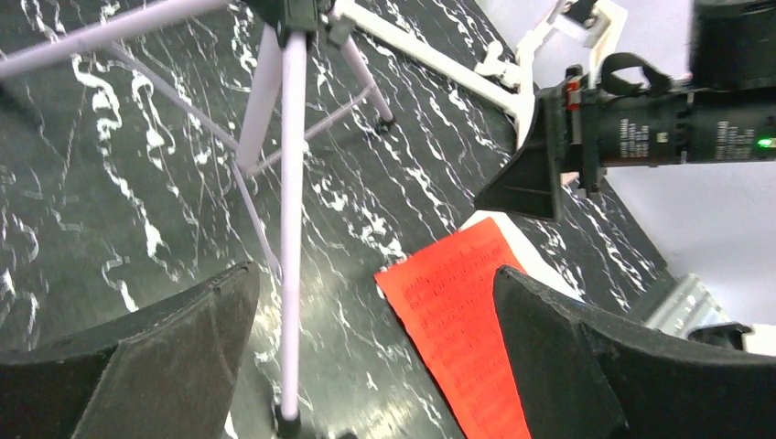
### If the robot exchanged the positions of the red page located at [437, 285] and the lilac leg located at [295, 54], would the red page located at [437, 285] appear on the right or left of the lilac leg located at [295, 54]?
left

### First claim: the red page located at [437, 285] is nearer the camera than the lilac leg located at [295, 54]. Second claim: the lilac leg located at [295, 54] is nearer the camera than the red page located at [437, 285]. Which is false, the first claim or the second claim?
the first claim

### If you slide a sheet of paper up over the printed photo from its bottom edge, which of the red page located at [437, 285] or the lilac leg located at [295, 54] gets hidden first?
the red page

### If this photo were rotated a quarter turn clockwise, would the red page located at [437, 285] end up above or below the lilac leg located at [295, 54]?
below

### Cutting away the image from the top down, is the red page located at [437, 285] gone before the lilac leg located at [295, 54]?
no

